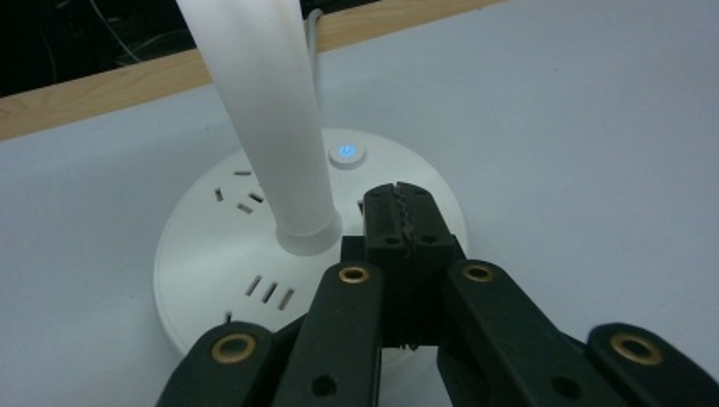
Between the white stem at pixel x=272, y=119 and the small button at pixel x=348, y=153, the more distant from the lens is the small button.
The range from the camera to the surface at x=2, y=165 is 211 mm.
The camera sees the surface at x=609, y=75 at a depth of 235 mm.
